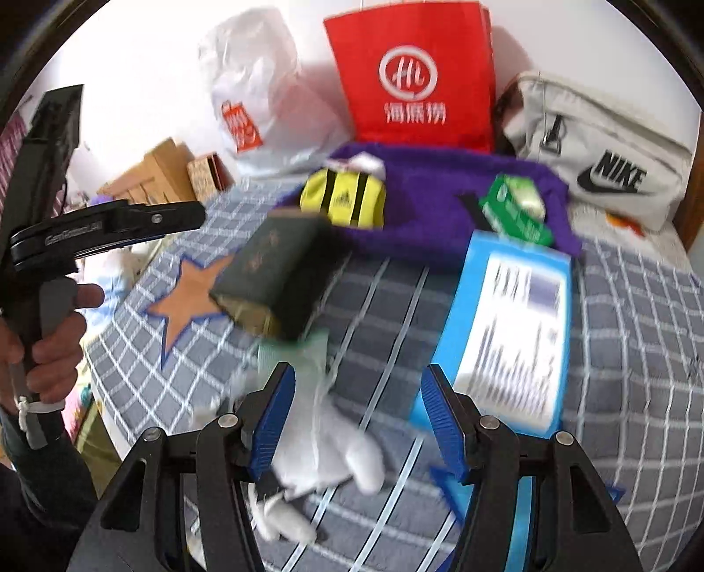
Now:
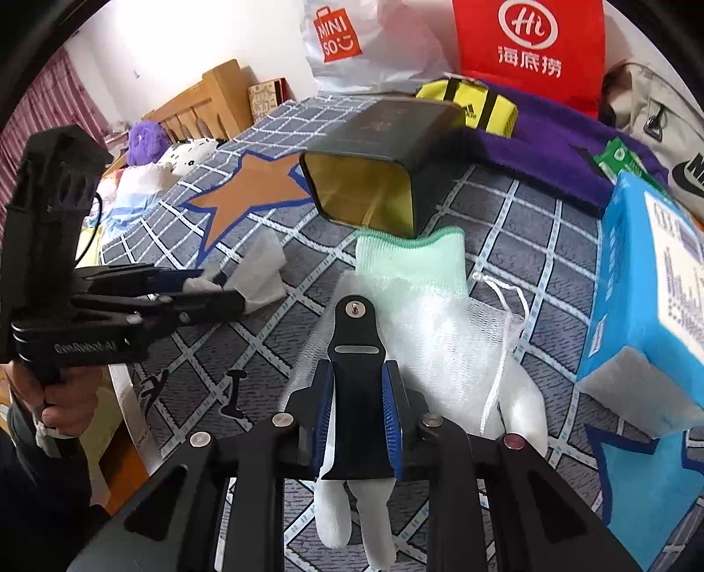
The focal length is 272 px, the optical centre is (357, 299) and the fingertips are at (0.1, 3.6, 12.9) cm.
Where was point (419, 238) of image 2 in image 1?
[297, 345]
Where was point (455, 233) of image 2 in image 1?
[318, 335]
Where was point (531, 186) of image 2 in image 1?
[400, 261]
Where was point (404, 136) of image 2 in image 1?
[268, 273]
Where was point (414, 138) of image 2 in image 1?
[274, 273]
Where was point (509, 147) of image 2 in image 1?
[372, 237]
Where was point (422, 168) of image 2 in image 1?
[285, 293]
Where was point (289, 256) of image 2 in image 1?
[219, 362]
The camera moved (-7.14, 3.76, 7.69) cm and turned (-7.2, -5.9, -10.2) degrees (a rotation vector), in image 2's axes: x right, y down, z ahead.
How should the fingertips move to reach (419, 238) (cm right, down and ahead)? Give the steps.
In image 1: (297, 345)
Lens distortion: small
Corrected for the turn = (297, 345) rotated by (7.2, 5.9, 10.2) degrees = (322, 302)
Disparity in x = 322 - 419 = -97 px
Pixels from centre = 322 - 357 = -35 px
Depth = (focal length × move right - pixels from centre × move ahead) / disparity = (272 × (-7.14) - (-35) × 7.69) / (-97) = (-1942.08 - (-269.15)) / (-97) = -1672.93 / (-97) = 17.2 cm
Right of the camera ≈ 4.1 cm
Down from the camera ≈ -4.0 cm
Offset = (right, down, depth) - fingertips = (4.1, -4.0, 17.2) - (0.1, 3.6, 12.9) = (4.0, -7.6, 4.3) cm
Between the fingers? no
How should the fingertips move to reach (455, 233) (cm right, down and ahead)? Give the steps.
In image 1: (318, 335)
Lens distortion: too large to triangulate
Estimated depth ≈ 15.3 cm
Right of the camera ≈ 5.9 cm
Down from the camera ≈ -4.0 cm
Offset = (right, down, depth) - fingertips = (5.9, -4.0, 15.3) - (0.1, 3.6, 12.9) = (5.8, -7.6, 2.4) cm
Between the fingers? no
